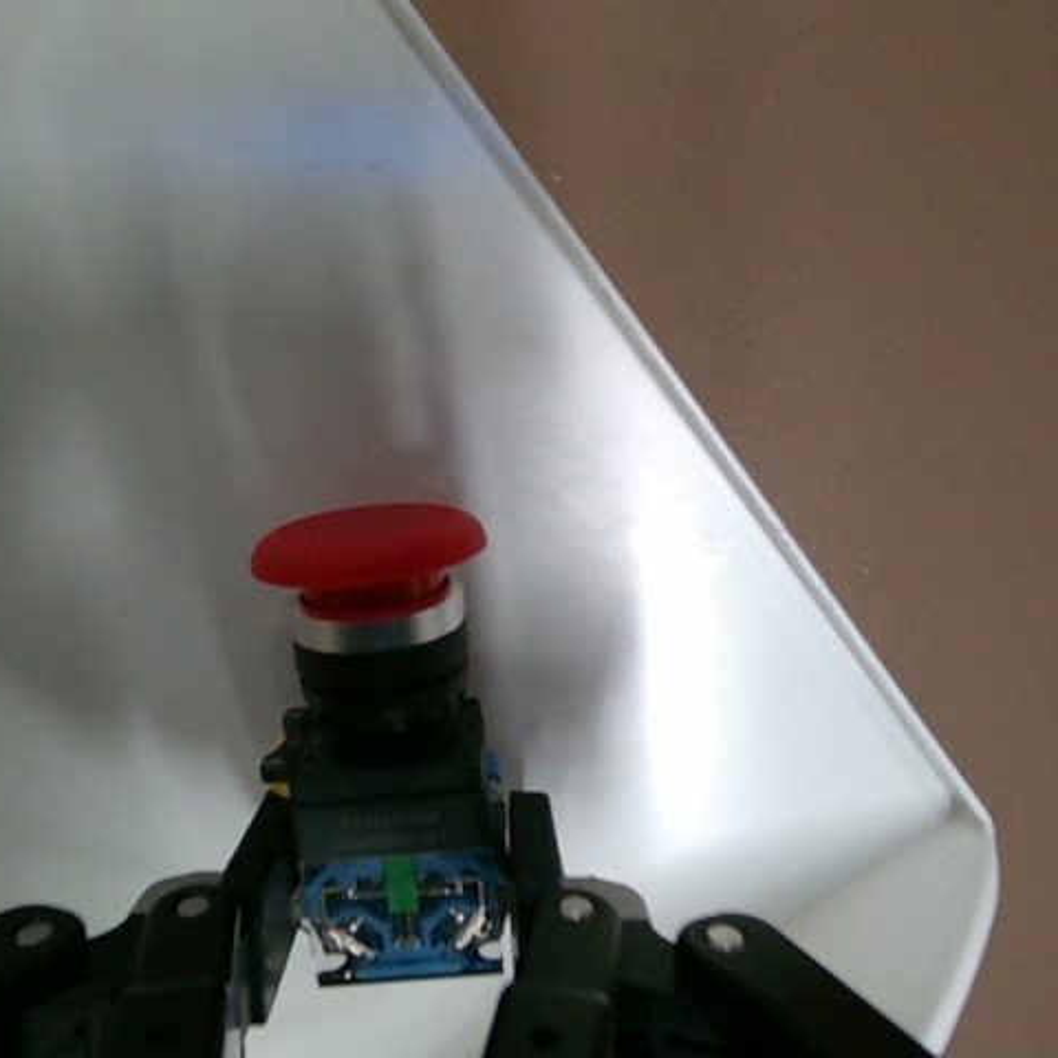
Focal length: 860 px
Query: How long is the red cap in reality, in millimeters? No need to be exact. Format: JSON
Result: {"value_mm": 36}
